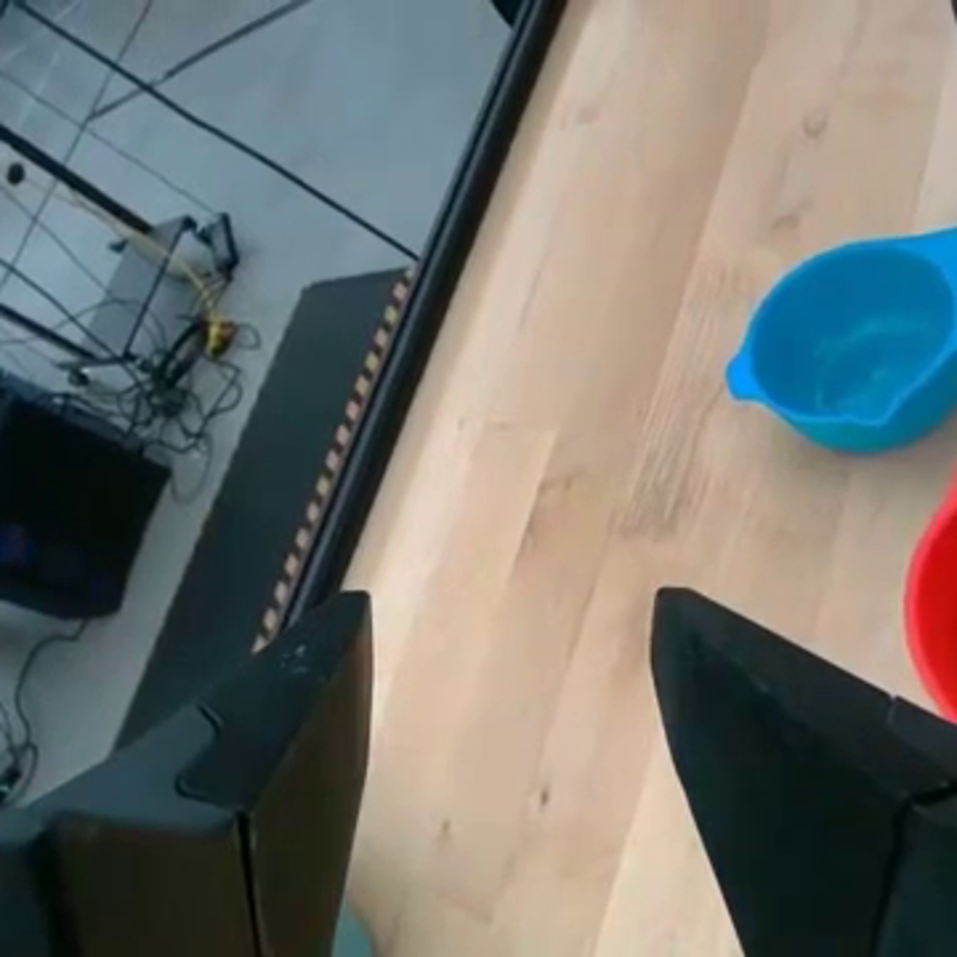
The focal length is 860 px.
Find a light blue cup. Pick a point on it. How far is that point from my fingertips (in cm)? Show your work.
Where the fingertips would meet: at (517, 637), depth ≈ 11.0 cm
Light blue cup: at (851, 360), depth ≈ 32.8 cm
Forward = object depth - fingertip depth = 32.8 - 11.0 = 21.8 cm
Right of the fingertips ≈ 14.9 cm
Down from the fingertips ≈ -6.8 cm
Straight-line distance = √(forward² + right² + down²) = √(21.8² + 14.9² + (-6.8)²) = 27.3 cm
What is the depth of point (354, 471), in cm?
49.0
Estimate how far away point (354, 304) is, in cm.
217.3
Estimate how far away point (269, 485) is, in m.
2.102
